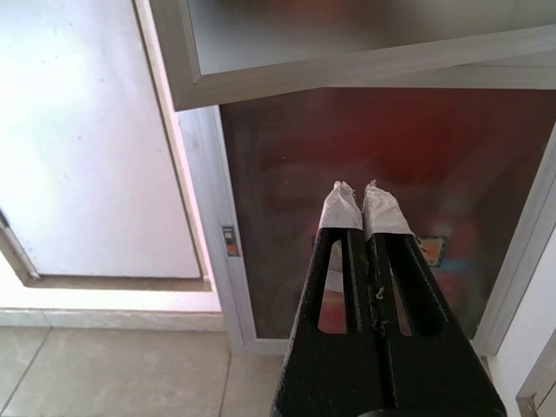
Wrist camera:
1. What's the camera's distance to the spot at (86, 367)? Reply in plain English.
The spot at (86, 367) appears at a camera distance of 130 cm.
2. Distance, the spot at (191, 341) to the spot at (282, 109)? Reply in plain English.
distance from the spot at (191, 341) to the spot at (282, 109) is roughly 91 cm
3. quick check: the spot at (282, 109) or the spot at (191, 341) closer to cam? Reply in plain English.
Of the spot at (282, 109) and the spot at (191, 341), the camera is closer to the spot at (282, 109).
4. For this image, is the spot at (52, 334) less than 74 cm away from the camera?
nope
